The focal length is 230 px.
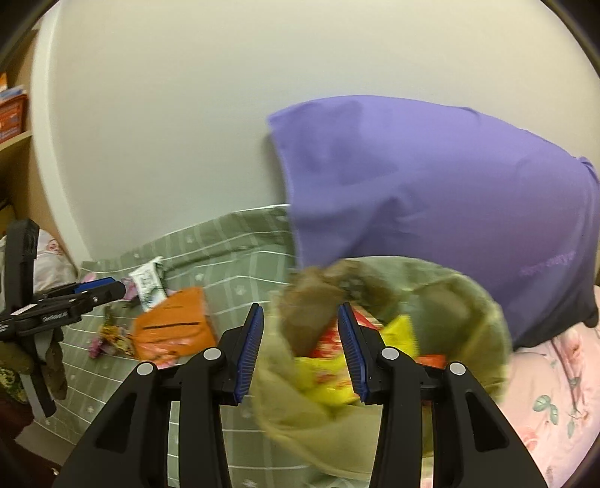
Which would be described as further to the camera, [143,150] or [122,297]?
[143,150]

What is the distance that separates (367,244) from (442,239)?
0.108m

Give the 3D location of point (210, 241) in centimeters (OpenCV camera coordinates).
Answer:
(-15.8, -1.9, 38.9)

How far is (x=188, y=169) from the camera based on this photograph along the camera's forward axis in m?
0.368

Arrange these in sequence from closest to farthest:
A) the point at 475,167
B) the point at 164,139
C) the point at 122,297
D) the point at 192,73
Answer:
the point at 122,297, the point at 475,167, the point at 192,73, the point at 164,139

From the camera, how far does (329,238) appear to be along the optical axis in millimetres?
303

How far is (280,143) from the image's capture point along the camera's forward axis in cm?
30.8

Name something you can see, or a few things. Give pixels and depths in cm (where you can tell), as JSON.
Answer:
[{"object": "pink floral blanket", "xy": [554, 393]}, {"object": "purple pillow", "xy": [431, 195], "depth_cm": 25.5}, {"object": "wooden shelf", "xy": [22, 167]}, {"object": "orange packet", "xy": [173, 326], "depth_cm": 29.5}, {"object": "olive-green bag", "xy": [337, 438]}]

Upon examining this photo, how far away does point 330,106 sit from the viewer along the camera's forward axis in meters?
0.283

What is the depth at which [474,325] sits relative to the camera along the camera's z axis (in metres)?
0.165

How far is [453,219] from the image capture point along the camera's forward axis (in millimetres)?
261

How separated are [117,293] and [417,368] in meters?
0.254

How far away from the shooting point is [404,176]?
0.842ft

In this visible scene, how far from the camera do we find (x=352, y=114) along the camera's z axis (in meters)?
0.277

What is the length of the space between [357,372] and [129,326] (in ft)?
1.552

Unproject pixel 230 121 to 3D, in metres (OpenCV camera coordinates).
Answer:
(-0.115, -0.217, 0.327)

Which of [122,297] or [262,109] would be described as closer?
[122,297]
